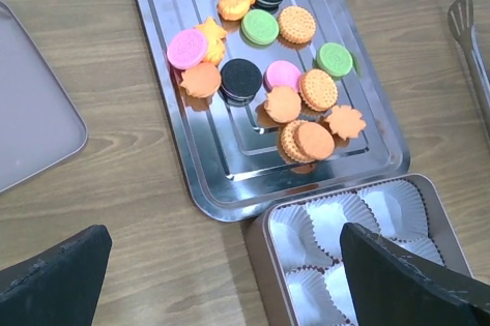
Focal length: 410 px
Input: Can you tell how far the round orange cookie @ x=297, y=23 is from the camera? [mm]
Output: 474 millimetres
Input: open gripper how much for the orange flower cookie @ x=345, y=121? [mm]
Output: 39 millimetres
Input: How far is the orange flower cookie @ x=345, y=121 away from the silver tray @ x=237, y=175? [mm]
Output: 140 millimetres
